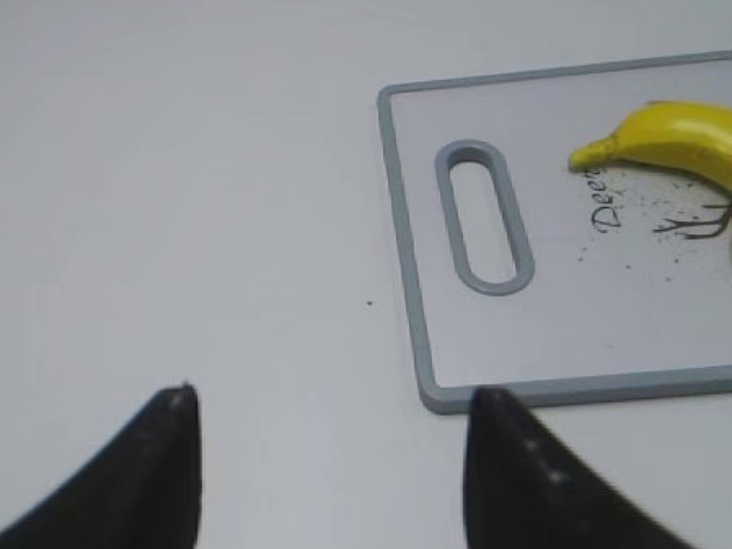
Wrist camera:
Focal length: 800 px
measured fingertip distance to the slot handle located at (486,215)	0.334 meters
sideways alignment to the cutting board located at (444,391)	0.055 meters to the right
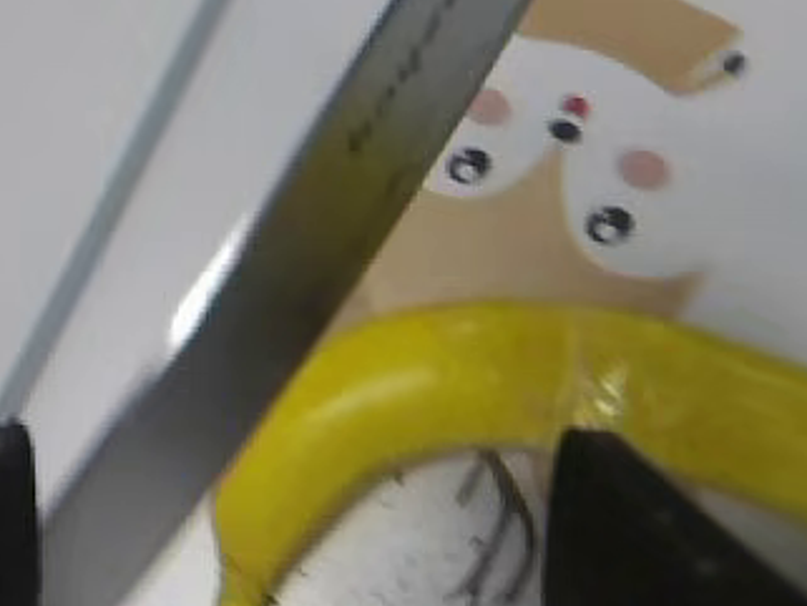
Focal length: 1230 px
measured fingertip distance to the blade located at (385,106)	0.236 meters
